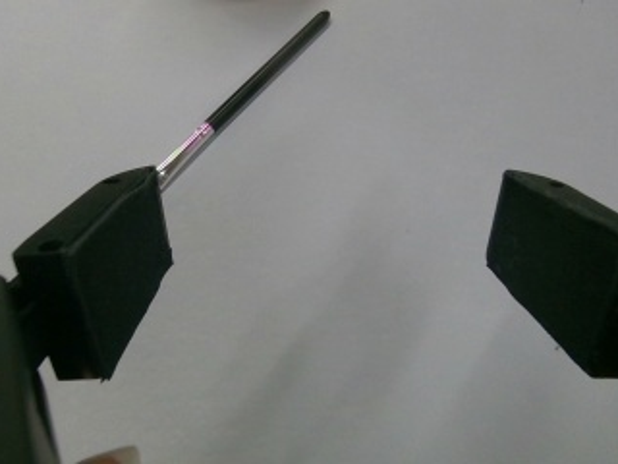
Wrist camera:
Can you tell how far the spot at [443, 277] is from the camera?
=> Its depth is about 171 millimetres.
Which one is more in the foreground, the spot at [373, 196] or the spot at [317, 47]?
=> The spot at [373, 196], by the look of it.
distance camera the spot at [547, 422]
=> The camera is 145 millimetres from the spot at [547, 422].
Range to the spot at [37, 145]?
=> 225 millimetres.
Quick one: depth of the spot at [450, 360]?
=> About 157 millimetres.
